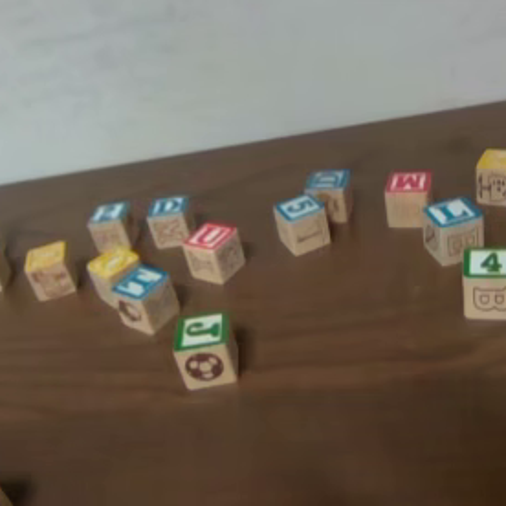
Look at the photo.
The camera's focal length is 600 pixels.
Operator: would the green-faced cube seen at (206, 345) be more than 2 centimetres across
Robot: yep
